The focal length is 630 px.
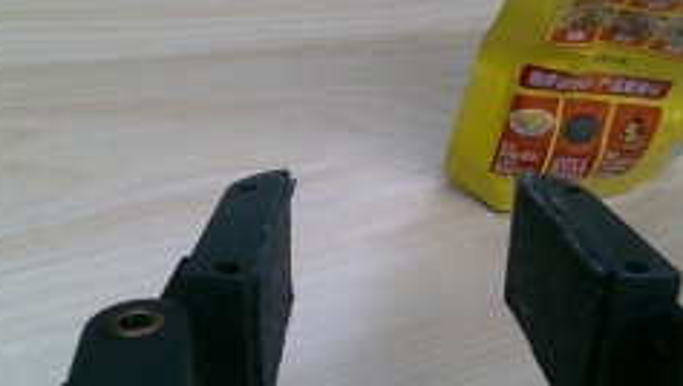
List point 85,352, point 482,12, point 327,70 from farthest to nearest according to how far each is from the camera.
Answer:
point 482,12, point 327,70, point 85,352

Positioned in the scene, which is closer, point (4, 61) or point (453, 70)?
point (4, 61)

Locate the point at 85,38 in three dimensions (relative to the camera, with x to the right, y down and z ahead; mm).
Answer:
(-92, -55, 229)

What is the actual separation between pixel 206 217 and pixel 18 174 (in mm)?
55

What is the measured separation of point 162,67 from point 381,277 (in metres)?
0.111

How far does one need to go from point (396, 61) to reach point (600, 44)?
94mm

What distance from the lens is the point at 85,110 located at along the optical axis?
0.676ft

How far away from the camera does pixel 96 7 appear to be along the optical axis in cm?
24.2

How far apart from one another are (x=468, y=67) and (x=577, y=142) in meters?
0.080

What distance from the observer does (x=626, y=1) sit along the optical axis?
0.538 ft

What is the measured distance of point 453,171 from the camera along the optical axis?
20.5 centimetres

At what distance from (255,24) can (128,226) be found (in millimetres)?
111

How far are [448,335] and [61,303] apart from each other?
0.103m

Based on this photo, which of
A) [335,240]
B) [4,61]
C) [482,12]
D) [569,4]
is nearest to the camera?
[569,4]

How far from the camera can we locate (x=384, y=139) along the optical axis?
224 mm

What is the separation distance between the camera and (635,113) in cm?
19.7

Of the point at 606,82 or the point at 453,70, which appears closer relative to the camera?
the point at 606,82

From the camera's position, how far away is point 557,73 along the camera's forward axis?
18.3 centimetres

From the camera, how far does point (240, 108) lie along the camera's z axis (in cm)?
22.1

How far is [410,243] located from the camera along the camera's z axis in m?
0.194

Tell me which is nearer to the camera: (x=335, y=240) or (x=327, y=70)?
(x=335, y=240)

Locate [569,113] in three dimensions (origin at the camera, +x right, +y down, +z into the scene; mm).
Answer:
(70, -24, 192)

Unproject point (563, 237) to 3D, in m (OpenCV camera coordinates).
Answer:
(0.032, 0.006, 0.089)
